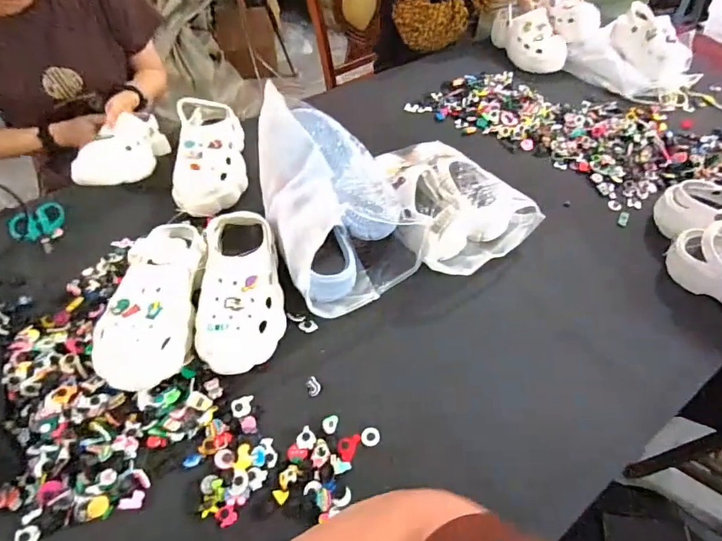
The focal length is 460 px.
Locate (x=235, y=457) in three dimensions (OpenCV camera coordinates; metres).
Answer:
(-0.161, 0.243, 0.619)

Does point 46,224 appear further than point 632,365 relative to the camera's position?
Yes

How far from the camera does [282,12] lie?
2.541m

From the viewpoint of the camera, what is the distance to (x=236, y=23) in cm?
214.9

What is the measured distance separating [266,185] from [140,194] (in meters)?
0.261

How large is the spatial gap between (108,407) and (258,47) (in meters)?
2.037

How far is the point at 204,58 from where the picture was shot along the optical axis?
6.637ft

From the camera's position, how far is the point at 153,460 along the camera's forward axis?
0.626 m

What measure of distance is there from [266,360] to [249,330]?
5.6 centimetres

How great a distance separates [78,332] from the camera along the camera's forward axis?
0.739m

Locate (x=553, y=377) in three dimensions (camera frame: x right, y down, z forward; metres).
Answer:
(0.355, 0.197, 0.812)

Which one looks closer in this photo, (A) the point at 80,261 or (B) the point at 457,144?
(A) the point at 80,261

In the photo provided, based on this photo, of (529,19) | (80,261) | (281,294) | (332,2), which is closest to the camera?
(281,294)

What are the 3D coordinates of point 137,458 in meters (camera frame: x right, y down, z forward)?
(-0.286, 0.244, 0.629)

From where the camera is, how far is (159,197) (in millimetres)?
917

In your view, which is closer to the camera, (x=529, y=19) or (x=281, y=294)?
(x=281, y=294)

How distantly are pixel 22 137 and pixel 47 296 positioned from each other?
0.467 m

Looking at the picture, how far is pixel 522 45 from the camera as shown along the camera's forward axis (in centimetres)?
114.3

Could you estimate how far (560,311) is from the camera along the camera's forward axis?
826 millimetres

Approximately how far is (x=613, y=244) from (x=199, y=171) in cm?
78.3

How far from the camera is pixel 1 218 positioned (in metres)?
0.900

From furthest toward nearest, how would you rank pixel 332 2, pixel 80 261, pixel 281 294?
1. pixel 332 2
2. pixel 80 261
3. pixel 281 294
